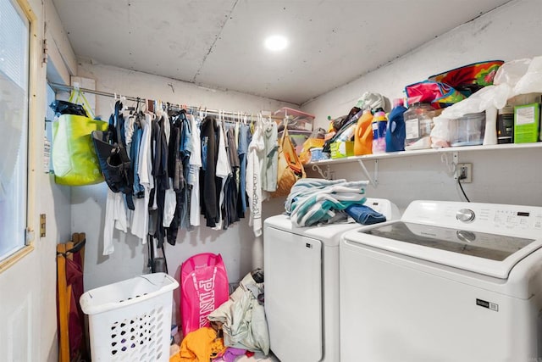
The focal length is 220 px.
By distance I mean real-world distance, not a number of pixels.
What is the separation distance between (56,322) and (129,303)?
43cm

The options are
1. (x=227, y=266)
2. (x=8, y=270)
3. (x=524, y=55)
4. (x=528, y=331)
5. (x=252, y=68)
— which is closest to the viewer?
(x=528, y=331)

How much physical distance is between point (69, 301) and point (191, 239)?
925mm

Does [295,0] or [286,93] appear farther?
[286,93]

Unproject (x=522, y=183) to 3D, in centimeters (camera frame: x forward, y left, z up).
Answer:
(124, -141, -1)

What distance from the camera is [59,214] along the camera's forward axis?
1449mm

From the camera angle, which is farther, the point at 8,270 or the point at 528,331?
the point at 8,270

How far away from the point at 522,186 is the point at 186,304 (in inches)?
96.4

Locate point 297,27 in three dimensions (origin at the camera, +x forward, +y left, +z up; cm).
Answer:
(146, -18, 101)

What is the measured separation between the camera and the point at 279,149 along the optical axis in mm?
2137

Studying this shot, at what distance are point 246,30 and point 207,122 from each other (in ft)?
2.36

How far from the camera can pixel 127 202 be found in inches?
63.2

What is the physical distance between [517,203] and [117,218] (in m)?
2.55

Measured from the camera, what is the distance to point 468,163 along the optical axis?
4.66 feet

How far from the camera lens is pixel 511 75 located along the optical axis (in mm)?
1087

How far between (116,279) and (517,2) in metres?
3.30

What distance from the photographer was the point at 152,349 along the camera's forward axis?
1.44m

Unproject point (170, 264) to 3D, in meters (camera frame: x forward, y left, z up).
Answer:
(2.06, 0.94, -0.77)

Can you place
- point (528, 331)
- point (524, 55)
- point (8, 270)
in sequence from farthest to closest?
point (524, 55) > point (8, 270) > point (528, 331)

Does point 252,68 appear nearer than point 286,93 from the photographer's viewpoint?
Yes

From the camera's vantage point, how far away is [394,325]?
897 mm

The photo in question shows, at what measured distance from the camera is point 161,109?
1678 mm

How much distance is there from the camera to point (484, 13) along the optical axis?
1.33 m
